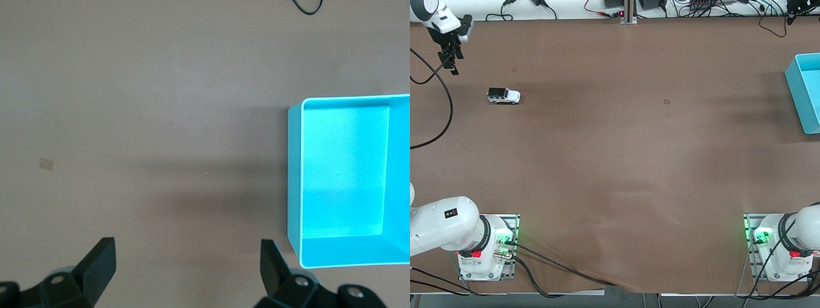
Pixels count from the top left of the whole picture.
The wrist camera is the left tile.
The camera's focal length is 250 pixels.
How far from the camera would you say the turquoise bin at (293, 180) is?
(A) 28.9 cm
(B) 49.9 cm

B

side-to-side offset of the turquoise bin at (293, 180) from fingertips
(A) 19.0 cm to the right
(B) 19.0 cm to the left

A

